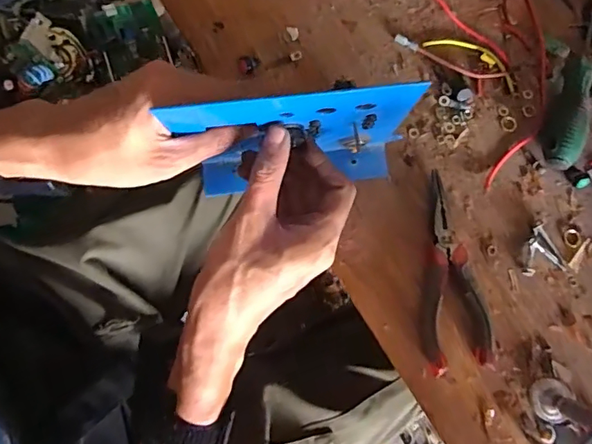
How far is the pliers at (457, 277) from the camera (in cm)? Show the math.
Edge pixels: (435, 170), (480, 363)
Actual size across the line of sight ≈ 16.0 cm
Size in the image = √((480 − 435)² + (363 − 170)²) = 198 px
Focal length ≈ 480 px
Distance from the camera = focal length × actual size / size in the image = 480 × 16.0 / 198 = 38.8 cm
